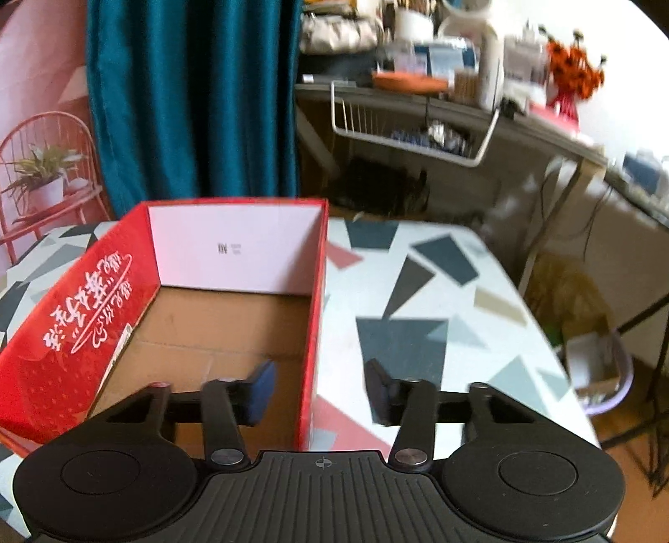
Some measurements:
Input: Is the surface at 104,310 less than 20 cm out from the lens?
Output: no
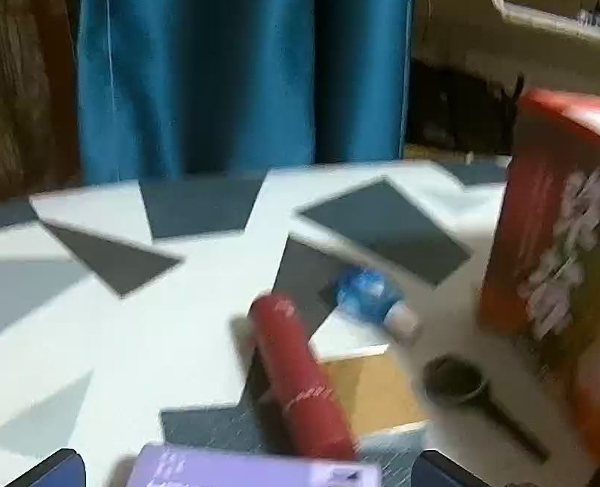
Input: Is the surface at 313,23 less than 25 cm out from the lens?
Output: no
